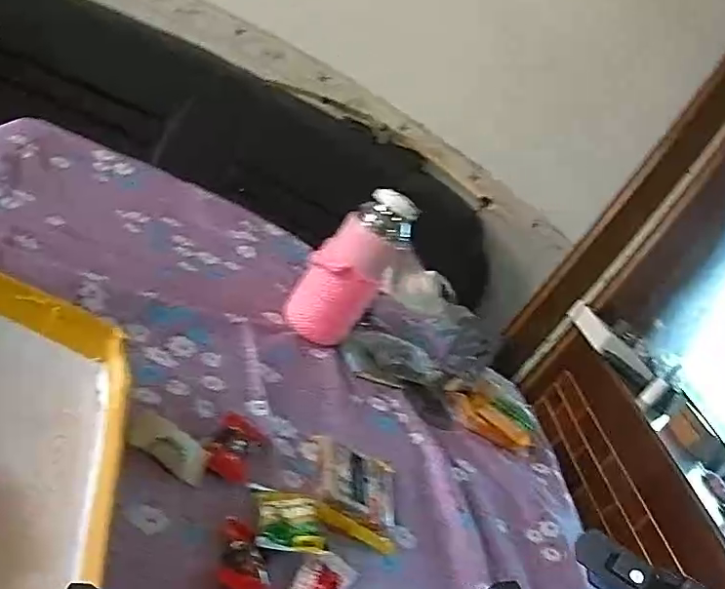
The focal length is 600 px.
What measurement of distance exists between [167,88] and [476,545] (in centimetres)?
146.6

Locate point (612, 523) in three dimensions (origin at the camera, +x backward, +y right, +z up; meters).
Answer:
(-1.203, 0.578, -0.482)

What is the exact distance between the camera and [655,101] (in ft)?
6.16

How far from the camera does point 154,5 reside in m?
1.64

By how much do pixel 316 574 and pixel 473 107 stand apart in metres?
1.79

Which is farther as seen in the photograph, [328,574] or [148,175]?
[148,175]

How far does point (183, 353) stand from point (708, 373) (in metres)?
1.84

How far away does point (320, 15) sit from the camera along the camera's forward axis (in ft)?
5.72

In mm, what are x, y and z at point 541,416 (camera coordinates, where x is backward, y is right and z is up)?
(-1664, 521, -334)

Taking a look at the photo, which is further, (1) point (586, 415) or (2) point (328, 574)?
(1) point (586, 415)

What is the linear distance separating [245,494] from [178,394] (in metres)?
0.10

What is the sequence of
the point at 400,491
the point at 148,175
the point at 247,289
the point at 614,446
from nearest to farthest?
the point at 400,491 < the point at 247,289 < the point at 148,175 < the point at 614,446

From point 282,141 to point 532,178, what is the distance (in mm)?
871

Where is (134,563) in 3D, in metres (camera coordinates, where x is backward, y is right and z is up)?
(-0.303, -0.131, -0.152)

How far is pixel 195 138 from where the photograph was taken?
1.60m

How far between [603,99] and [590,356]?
2.979 feet

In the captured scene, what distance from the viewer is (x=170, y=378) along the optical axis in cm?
47.0

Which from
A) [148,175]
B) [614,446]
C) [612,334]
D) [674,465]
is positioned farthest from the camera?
[612,334]

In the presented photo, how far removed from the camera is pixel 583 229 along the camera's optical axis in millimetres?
2083

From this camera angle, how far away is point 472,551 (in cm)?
51.2

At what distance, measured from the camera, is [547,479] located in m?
0.76

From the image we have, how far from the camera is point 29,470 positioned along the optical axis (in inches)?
11.98

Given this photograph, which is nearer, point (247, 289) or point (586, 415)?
point (247, 289)
